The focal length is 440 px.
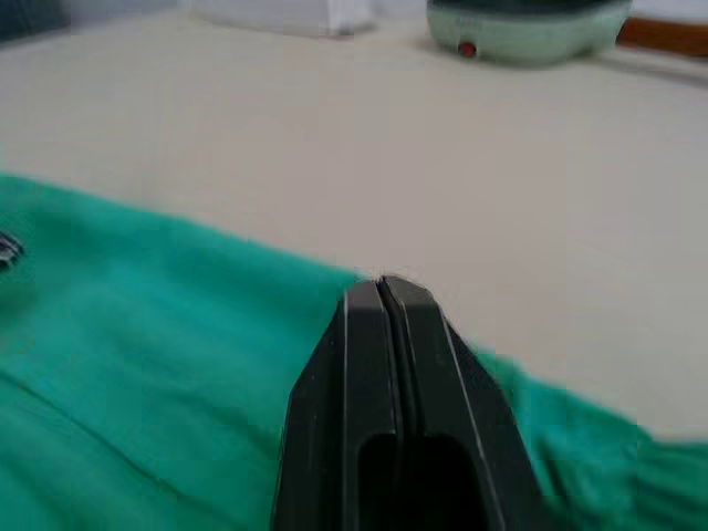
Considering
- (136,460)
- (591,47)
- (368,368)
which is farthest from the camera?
(591,47)

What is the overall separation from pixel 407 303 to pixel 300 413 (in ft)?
0.084

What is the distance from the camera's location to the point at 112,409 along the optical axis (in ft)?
0.415

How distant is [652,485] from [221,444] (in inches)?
3.91

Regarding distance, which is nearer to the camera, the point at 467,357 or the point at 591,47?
the point at 467,357

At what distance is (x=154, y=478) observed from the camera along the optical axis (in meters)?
0.111

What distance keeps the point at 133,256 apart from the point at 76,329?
4.2cm

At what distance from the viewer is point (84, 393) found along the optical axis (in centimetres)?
13.3

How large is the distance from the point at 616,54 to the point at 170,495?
51.5 centimetres

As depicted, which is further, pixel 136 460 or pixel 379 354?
pixel 136 460

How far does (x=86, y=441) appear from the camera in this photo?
121 millimetres

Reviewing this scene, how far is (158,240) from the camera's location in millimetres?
189

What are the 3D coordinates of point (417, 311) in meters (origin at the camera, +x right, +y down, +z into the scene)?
(0.010, 0.008, 0.072)

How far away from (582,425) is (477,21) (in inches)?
17.16

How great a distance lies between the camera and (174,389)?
0.417 ft

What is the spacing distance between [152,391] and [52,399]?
3.5 cm

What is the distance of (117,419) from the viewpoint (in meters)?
0.123

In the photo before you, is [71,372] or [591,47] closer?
[71,372]

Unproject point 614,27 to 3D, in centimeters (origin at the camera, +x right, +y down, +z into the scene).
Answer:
(24.9, -22.5, 41.3)

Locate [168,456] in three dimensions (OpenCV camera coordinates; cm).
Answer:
(-4.9, 5.1, 11.4)

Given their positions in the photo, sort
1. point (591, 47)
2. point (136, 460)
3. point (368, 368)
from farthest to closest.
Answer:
point (591, 47) → point (136, 460) → point (368, 368)

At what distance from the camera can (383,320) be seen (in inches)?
2.81

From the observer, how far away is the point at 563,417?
4.09 inches
